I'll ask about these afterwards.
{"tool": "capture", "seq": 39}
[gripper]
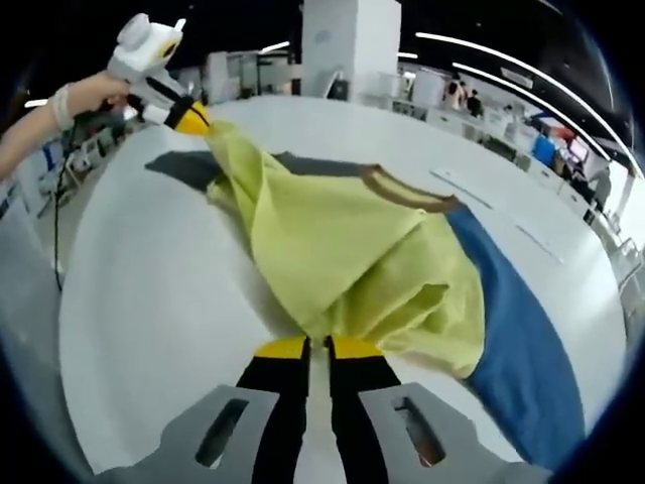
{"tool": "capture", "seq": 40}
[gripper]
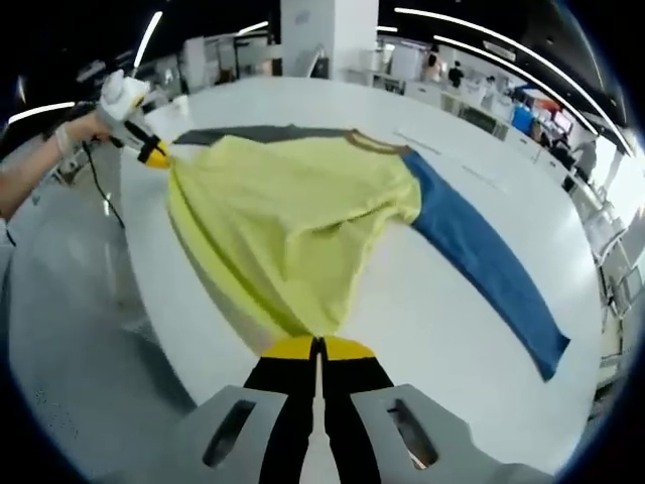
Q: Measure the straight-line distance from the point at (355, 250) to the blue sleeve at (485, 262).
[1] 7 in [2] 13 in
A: [1] 7 in
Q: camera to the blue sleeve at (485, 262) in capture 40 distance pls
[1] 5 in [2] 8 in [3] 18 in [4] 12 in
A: [2] 8 in
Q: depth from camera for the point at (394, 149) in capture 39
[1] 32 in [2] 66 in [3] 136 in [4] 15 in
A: [4] 15 in
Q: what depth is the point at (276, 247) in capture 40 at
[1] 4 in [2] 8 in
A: [2] 8 in
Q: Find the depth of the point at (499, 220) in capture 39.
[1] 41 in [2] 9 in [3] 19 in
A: [2] 9 in
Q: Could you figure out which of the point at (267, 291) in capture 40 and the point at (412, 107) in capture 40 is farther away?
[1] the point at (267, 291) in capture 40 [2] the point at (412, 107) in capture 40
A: [2] the point at (412, 107) in capture 40
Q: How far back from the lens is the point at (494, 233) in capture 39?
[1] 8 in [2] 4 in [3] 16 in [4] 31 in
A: [1] 8 in
